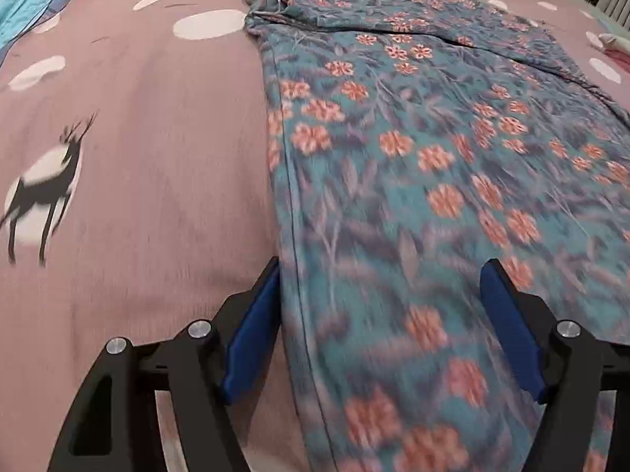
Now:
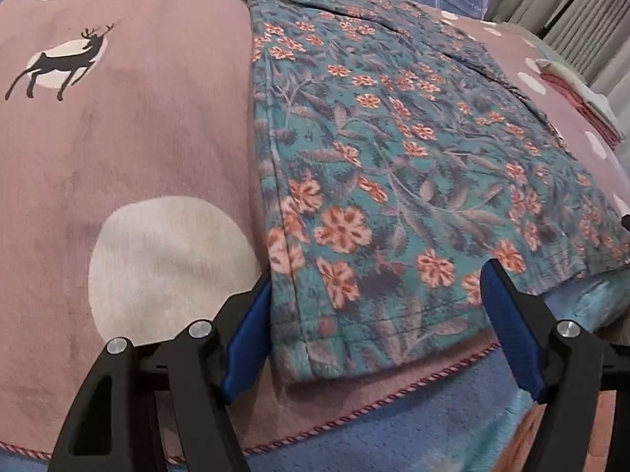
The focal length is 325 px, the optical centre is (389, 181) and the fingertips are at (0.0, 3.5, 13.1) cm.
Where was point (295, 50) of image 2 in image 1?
[330, 122]
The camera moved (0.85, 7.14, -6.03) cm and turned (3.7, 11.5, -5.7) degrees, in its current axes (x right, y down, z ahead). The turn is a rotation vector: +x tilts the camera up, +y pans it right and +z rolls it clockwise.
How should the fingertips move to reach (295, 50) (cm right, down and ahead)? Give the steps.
Match in image 1: (330, 122)
Lens distortion: too large to triangulate
Depth by eye ~ 21.9 cm
Right of the camera ~ -6.9 cm
Down from the camera ~ -9.7 cm
From the fingertips = (right, down, depth) - fingertips = (-6.9, -9.7, 21.9) - (0.0, 3.5, 13.1) = (-6.9, -13.2, 8.8) cm
Is that point where the fingertips would close? no
